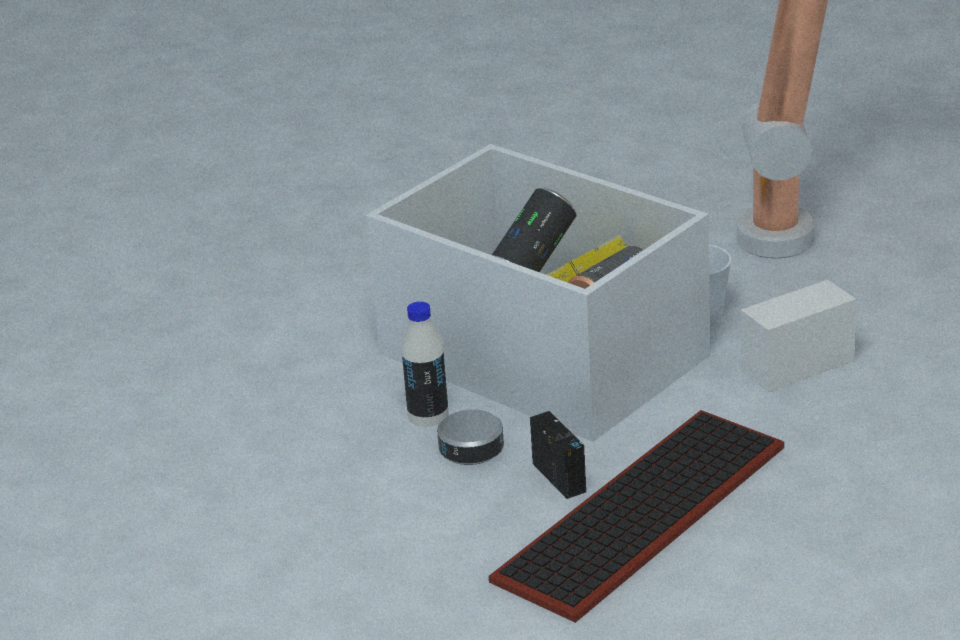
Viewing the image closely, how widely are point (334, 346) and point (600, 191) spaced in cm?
43.8

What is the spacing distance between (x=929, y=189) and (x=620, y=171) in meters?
0.487

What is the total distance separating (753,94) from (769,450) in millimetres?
1095

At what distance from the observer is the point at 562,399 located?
2.801 metres

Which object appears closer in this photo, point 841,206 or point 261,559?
point 261,559

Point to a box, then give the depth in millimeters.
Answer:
(798, 335), 2853 millimeters

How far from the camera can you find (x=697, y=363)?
2.941 metres

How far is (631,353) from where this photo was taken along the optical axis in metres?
2.805

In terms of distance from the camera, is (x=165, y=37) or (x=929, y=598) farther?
(x=165, y=37)

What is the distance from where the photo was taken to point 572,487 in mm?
2686

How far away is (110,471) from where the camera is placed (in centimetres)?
281.0

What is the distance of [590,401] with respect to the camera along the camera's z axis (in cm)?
276.7

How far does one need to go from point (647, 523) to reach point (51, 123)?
159.8cm

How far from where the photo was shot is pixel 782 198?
3.154 m

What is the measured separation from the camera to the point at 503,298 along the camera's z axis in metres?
2.793

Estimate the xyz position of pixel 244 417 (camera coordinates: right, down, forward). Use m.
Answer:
(-0.317, 0.131, 2.901)

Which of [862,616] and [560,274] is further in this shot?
[560,274]

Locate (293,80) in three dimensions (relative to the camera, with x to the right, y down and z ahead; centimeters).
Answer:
(-33.2, -42.7, 384.5)
